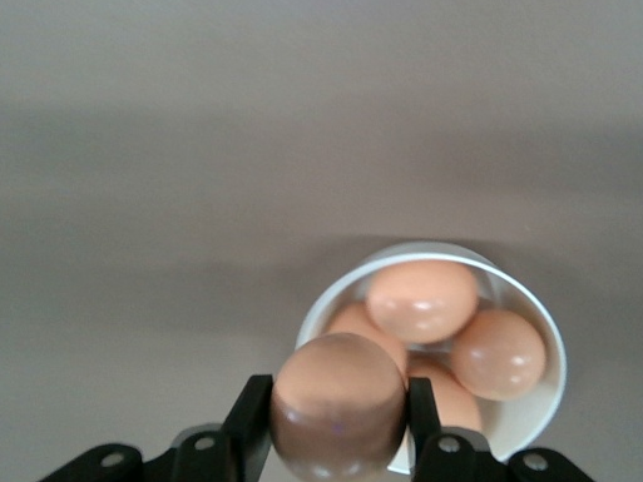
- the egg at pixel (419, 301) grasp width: 4.9 cm
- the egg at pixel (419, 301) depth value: 20.7 cm
